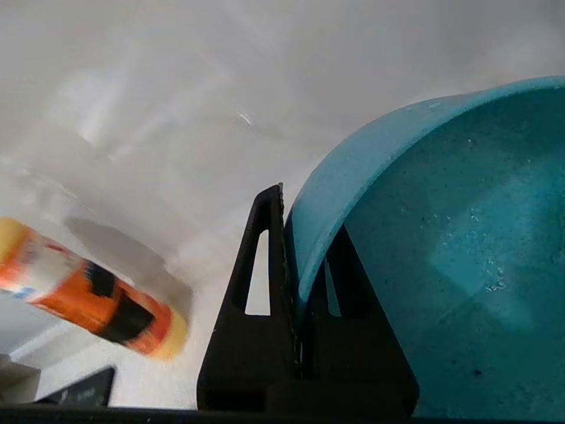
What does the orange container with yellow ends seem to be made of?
Probably plastic
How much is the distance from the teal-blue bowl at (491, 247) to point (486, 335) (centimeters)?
3.4
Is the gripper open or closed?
The gripper is closed on the rim of the object it is holding.
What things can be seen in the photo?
A teal-blue bowl, black gripper fingers, a blurry orange container with yellow ends, a dark object at the lower left and a pale surface behind them.
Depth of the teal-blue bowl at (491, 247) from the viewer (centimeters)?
15.3
